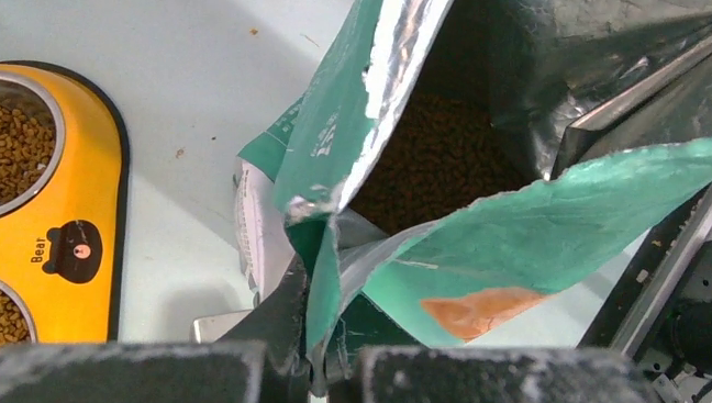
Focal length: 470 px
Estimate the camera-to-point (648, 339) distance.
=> In this image, the depth of point (648, 339) is roughly 0.449 m.
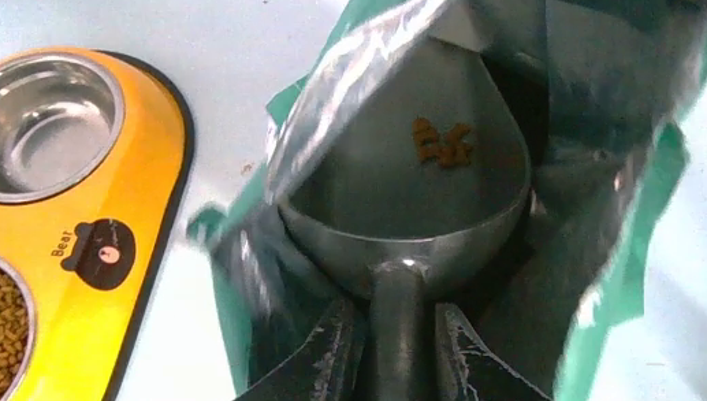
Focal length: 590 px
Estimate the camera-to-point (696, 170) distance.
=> In this image, the depth of point (696, 170) is roughly 0.457 m.
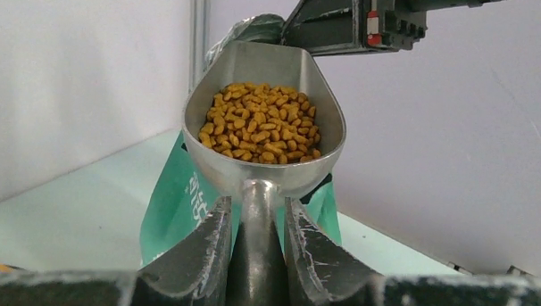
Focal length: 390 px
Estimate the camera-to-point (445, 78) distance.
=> In this image, the depth of point (445, 78) is roughly 0.609 m.
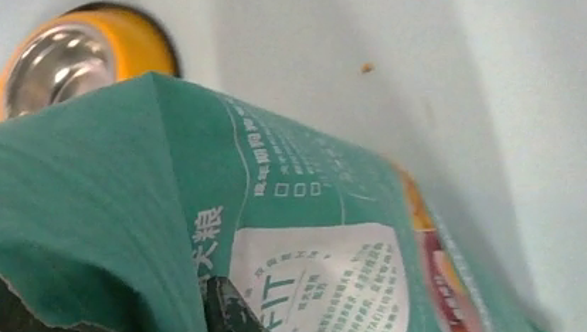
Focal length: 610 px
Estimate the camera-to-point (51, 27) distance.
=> In this image, the depth of point (51, 27) is roughly 0.542 m.
